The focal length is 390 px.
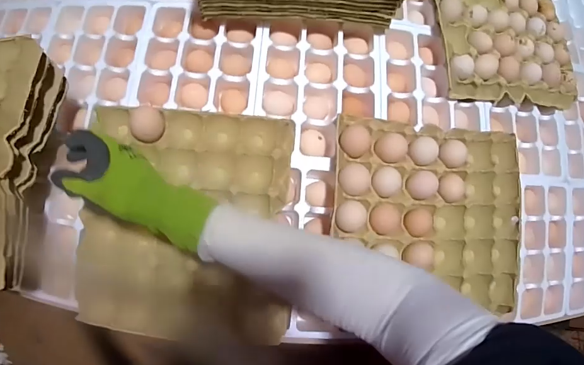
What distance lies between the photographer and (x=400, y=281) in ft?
0.976

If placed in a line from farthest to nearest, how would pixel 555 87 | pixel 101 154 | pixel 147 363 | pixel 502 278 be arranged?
pixel 147 363, pixel 555 87, pixel 502 278, pixel 101 154

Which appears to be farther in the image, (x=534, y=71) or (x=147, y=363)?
(x=147, y=363)

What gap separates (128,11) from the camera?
53.9cm

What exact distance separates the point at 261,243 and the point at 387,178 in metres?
0.237

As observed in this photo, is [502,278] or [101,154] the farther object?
[502,278]

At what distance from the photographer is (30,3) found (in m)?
0.521

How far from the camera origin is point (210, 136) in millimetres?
477

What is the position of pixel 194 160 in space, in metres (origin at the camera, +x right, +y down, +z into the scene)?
(-0.122, -0.027, 0.477)

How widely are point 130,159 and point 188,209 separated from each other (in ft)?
0.240

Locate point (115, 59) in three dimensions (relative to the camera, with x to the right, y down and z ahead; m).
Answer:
(-0.276, -0.188, 0.535)

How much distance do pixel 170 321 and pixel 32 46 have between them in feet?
1.231

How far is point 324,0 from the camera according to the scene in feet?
1.585

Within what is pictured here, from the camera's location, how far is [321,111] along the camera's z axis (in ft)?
1.916

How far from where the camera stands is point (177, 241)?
326mm

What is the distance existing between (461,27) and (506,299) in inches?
16.83

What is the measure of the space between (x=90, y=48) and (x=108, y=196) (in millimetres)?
353

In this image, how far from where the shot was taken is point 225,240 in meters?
0.321

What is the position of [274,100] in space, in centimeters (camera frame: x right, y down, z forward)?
(-2.6, -12.1, 55.8)

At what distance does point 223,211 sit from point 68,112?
363mm

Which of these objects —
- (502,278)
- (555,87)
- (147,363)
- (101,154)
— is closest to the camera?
(101,154)

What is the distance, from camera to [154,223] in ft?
1.044
